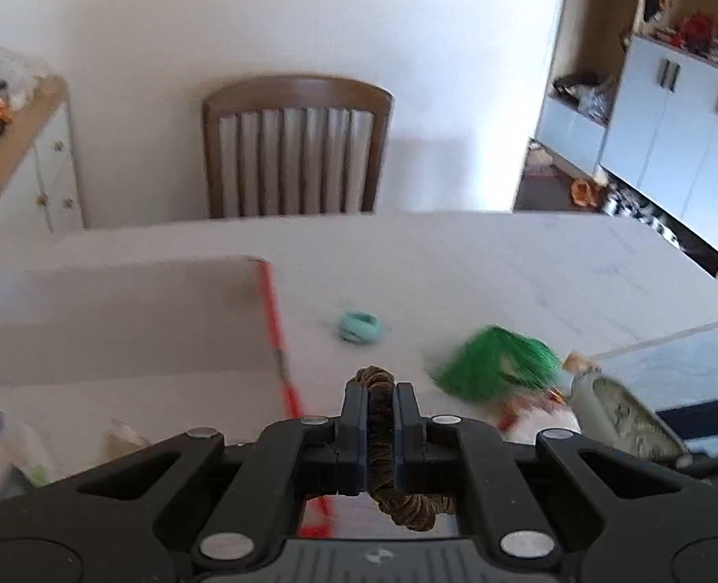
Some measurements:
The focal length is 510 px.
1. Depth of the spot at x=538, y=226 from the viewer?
Estimated at 69.7 cm.
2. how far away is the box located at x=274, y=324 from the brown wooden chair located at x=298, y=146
My estimate is 98.4 cm.
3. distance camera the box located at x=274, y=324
Estimated at 31.9 cm.
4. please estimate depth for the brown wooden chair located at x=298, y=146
Around 122.2 cm.
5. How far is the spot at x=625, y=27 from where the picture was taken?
251.0 cm, roughly.
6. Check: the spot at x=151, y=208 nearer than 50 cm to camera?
Nope.
